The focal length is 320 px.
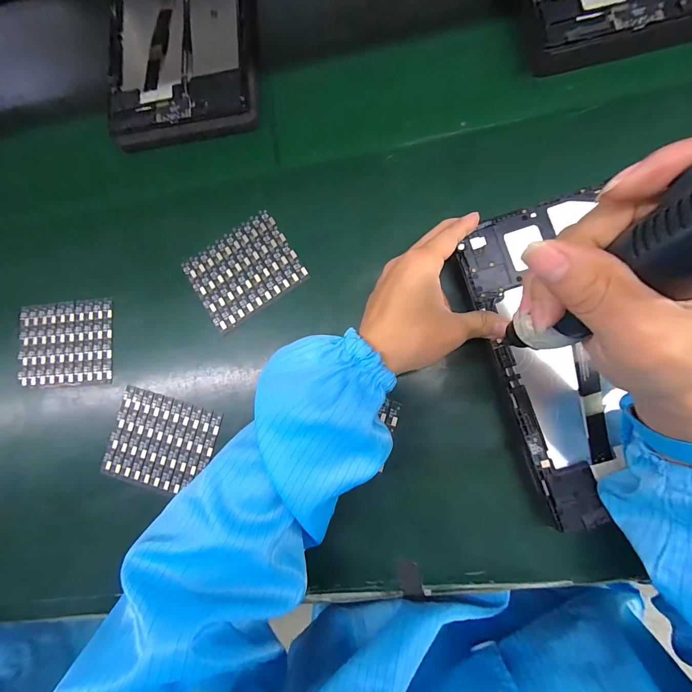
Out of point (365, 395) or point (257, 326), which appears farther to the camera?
point (257, 326)

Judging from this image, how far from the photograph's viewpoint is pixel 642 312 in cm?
11.4

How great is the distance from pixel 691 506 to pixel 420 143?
1.075ft

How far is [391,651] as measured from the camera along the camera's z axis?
0.678 feet

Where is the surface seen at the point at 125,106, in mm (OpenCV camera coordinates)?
(-225, -244, 327)

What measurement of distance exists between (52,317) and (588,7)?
1.839 ft

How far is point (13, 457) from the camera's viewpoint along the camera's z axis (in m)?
0.357

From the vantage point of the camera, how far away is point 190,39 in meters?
0.337

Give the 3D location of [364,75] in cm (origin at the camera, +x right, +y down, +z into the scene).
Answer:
(1.9, -27.6, 32.7)

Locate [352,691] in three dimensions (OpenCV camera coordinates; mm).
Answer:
(4, 202, 188)

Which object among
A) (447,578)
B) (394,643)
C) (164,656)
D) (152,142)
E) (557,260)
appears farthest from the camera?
(152,142)

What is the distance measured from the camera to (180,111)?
1.048ft

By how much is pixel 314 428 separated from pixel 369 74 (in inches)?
13.99

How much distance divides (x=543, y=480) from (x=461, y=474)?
0.199 ft

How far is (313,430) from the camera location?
19.8 centimetres

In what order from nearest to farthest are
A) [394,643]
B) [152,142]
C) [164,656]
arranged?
[164,656]
[394,643]
[152,142]

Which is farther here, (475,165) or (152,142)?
(152,142)

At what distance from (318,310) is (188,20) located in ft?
1.137

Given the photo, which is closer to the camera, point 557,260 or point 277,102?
point 557,260

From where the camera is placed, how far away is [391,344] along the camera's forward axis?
0.686ft

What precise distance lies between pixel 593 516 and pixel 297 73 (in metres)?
0.478

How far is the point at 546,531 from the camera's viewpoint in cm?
24.9

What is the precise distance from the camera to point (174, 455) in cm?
29.2
